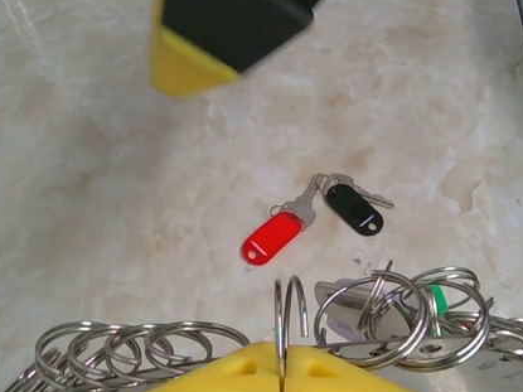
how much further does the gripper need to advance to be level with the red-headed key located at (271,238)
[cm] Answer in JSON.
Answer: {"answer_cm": 22.1}
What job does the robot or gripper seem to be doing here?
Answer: Probably picking up or sorting keys
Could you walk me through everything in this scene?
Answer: Two tagged keys, one with a red tag and one with a black tag, lie on a pale, marbled surface. Along the bottom are a number of shiny metal rings, with a bit of green on the right and a yellow piece with metal hooks in the middle. A blurry black and yellow object pokes in at the top.
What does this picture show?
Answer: It shows a close view of keys with red and black tags on a cream marbled surface, with metal rings and yellow parts around the edges.
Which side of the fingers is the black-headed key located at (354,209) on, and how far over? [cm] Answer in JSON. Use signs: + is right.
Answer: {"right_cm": 5.1}
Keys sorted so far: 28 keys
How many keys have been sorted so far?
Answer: 28 keys
